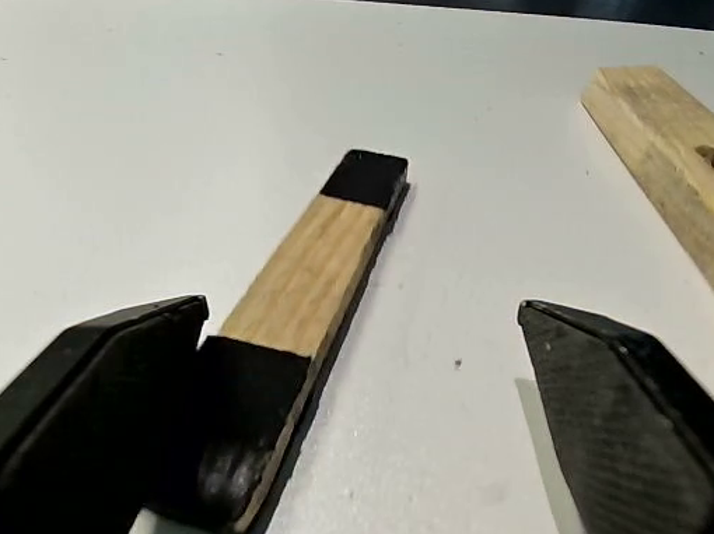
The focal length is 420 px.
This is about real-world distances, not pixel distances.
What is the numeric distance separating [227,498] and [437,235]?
0.101m

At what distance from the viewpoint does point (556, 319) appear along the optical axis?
0.265ft

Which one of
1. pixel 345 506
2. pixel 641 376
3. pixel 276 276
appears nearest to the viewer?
pixel 641 376

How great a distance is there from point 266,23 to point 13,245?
23.1 centimetres

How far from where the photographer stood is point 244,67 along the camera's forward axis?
244 millimetres

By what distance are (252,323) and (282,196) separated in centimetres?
6.8

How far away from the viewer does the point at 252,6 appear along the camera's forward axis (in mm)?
331

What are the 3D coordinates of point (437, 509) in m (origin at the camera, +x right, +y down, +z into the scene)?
(0.017, 0.050, 0.084)

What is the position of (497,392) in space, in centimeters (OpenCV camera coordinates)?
(3.5, 3.2, 10.3)

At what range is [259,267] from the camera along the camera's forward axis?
0.133m

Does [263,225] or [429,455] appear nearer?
[429,455]

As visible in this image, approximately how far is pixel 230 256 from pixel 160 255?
22 mm

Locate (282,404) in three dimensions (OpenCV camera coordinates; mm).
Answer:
(-16, 30, 90)

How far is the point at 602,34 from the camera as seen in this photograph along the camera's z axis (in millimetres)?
323

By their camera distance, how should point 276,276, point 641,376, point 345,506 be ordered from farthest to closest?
1. point 276,276
2. point 345,506
3. point 641,376

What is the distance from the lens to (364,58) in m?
0.263

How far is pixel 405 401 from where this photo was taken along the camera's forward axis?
102mm

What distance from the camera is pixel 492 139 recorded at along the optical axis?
196 mm

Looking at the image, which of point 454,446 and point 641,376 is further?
point 454,446

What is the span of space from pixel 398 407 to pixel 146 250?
94 mm

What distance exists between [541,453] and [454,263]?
0.062 metres

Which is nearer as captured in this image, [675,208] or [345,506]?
[345,506]

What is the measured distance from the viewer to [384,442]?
9.4 centimetres
